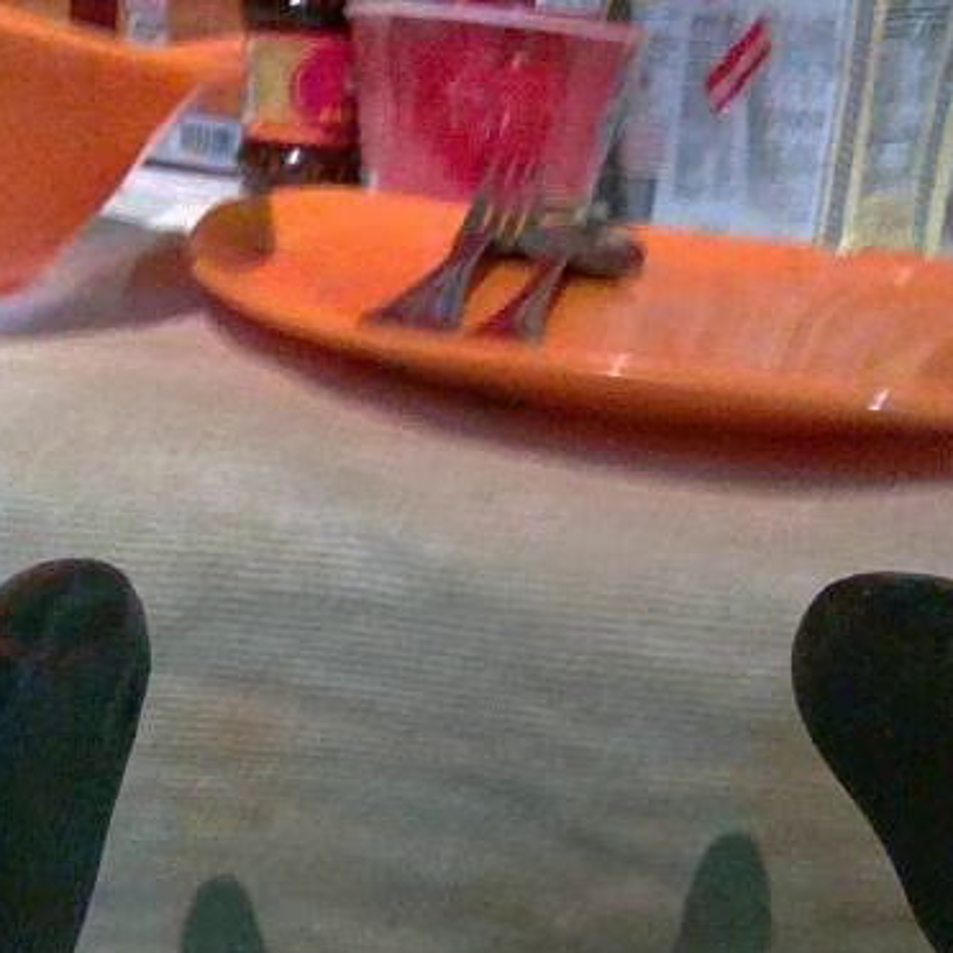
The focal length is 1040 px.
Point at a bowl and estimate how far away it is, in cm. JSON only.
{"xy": [467, 85], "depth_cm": 39.6}
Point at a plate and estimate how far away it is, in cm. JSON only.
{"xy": [326, 252], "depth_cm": 28.7}
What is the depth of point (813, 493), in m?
0.17
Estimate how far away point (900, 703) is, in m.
0.09
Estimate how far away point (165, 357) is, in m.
0.20
